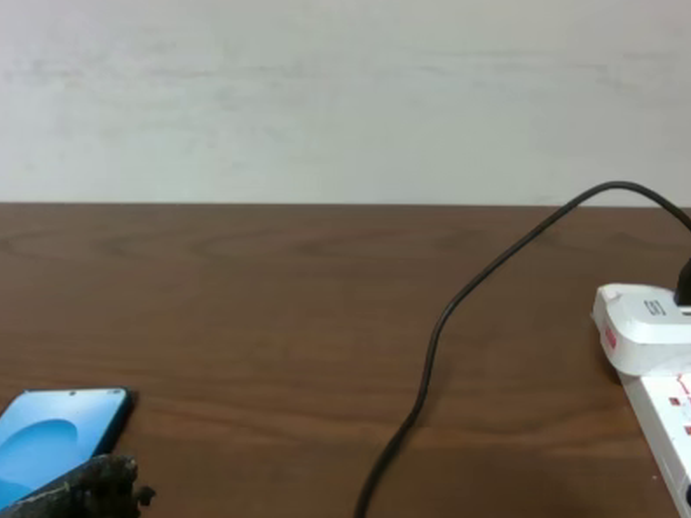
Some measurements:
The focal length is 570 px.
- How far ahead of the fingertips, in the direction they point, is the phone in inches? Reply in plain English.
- The phone is 7.6 inches ahead.
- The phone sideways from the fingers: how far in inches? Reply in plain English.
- Just about 7.8 inches to the left.
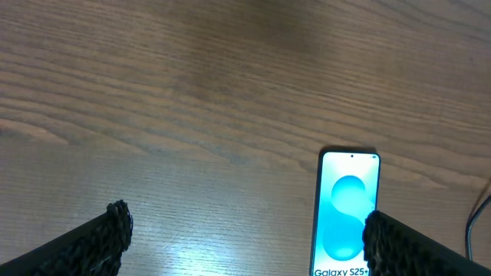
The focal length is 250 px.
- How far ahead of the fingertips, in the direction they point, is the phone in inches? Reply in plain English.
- The phone is 6.8 inches ahead.
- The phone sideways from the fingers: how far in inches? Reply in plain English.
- Just about 4.6 inches to the right.
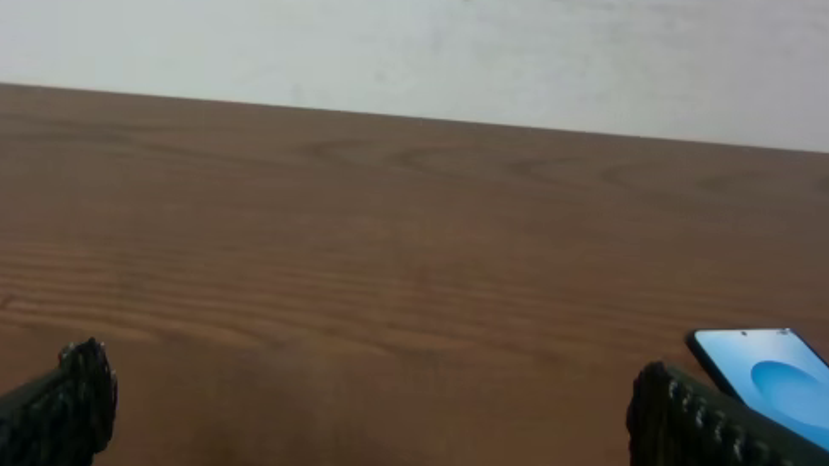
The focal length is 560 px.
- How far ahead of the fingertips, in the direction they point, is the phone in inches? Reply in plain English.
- The phone is 7.0 inches ahead.
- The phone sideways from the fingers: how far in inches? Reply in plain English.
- Just about 9.2 inches to the right.
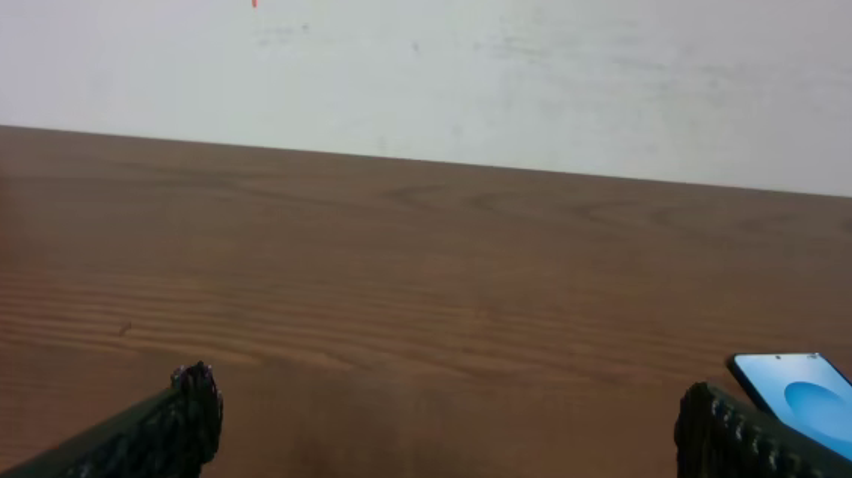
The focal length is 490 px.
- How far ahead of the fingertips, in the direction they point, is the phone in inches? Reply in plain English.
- The phone is 7.0 inches ahead.
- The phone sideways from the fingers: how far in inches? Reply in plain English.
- Just about 9.2 inches to the right.
